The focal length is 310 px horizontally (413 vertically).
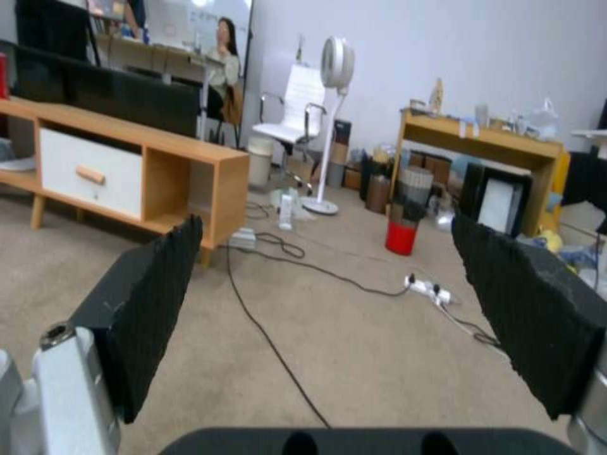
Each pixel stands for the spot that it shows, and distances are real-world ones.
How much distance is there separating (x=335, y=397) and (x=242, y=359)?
270 millimetres

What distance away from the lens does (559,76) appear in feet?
10.933

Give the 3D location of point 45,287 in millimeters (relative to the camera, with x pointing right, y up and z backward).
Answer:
(-813, -145, -954)

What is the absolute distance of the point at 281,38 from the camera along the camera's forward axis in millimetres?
3851

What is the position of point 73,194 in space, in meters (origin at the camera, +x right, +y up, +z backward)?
(-0.881, 0.090, -1.159)

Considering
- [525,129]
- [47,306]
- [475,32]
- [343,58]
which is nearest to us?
[47,306]

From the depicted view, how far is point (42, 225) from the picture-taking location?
129.3cm

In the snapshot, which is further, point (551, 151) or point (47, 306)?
point (551, 151)

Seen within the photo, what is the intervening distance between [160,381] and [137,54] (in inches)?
89.25

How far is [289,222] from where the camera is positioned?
1912 mm

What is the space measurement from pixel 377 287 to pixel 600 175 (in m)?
3.248

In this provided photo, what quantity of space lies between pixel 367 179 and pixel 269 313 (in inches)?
84.86

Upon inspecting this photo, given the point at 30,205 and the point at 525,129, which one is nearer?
the point at 30,205

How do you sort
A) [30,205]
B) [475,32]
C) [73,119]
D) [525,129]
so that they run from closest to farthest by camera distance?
[73,119] → [30,205] → [525,129] → [475,32]

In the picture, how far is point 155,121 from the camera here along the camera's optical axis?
135.6cm

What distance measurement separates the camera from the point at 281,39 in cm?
385.4

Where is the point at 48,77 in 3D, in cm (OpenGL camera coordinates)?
(-119.0, 51.7, -141.7)

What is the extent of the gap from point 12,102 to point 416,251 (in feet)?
7.054

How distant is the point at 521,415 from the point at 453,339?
313 mm

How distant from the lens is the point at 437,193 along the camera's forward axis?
3.253 m

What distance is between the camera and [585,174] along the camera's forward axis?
10.800 feet

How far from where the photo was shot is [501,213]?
8.943ft

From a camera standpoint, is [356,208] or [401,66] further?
[401,66]
